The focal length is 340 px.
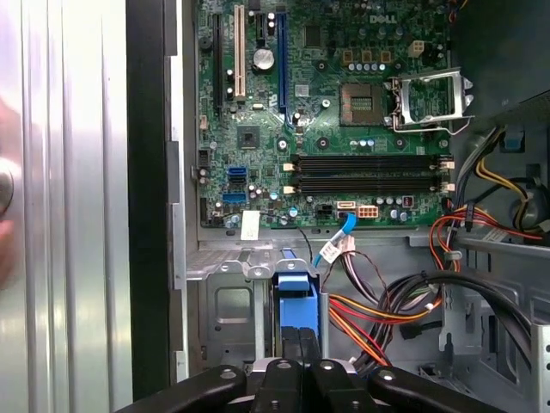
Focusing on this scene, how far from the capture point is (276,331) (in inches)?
7.43

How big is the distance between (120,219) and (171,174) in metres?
0.20

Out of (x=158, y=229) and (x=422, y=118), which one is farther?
(x=422, y=118)

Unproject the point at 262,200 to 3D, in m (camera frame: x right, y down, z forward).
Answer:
(-0.012, -0.011, 0.325)

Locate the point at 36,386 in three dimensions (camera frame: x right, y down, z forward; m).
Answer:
(-0.240, 0.177, 0.338)

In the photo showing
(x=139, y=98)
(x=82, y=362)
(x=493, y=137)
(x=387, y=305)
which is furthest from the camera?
(x=82, y=362)

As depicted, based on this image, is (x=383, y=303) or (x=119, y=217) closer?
(x=383, y=303)

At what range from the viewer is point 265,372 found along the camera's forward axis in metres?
0.11

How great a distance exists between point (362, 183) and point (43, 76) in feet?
1.10

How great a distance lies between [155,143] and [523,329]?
26.3 cm

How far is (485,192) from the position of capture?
0.34 metres

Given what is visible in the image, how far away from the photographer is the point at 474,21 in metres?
0.30

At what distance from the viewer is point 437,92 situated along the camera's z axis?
1.074ft

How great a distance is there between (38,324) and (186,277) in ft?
0.84

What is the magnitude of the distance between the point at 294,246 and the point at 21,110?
30.6 cm

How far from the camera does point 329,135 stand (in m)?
0.33

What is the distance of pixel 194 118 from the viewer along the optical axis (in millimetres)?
319

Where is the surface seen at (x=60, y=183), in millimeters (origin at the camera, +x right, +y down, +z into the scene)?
(-217, -28, 340)

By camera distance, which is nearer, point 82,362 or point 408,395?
point 408,395

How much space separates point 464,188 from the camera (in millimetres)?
323

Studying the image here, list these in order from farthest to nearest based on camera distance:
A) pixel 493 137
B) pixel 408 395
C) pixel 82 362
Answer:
pixel 82 362
pixel 493 137
pixel 408 395

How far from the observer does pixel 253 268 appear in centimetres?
18.5

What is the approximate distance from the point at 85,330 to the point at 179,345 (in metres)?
0.23
